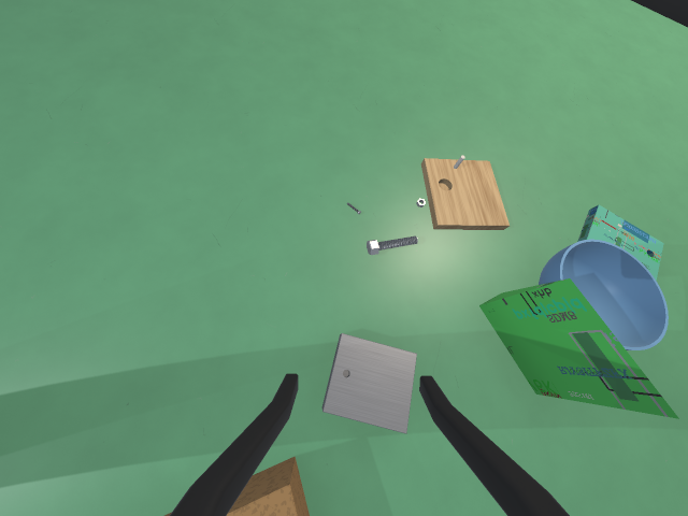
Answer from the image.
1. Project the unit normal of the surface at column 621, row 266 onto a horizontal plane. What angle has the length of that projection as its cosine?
8 deg.
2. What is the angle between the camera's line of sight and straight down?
22 deg.
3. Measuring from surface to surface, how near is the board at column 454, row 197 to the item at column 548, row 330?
8.2 centimetres.
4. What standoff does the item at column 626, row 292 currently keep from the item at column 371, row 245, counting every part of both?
13.4 centimetres.
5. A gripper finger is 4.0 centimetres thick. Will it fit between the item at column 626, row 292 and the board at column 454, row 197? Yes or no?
Yes.
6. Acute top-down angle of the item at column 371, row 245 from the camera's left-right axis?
13 deg.
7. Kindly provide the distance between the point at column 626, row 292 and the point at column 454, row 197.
20.9 centimetres.
